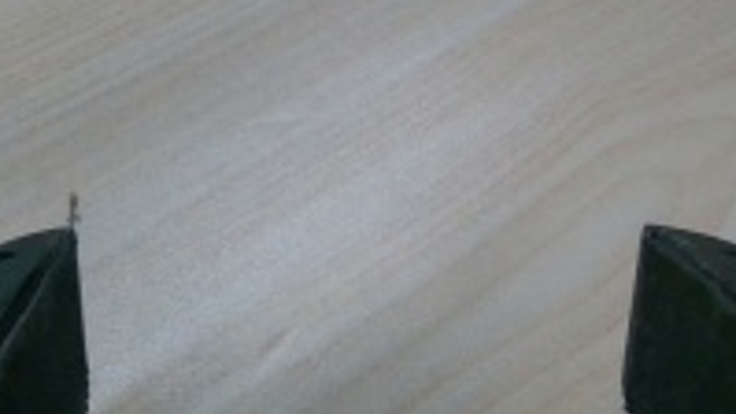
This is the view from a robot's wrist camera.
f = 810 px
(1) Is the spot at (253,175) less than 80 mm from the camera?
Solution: No
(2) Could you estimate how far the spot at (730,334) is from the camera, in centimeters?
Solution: About 7.8 cm
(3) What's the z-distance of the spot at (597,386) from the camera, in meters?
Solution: About 0.137 m
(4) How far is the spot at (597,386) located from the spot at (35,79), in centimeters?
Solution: About 11.3 cm
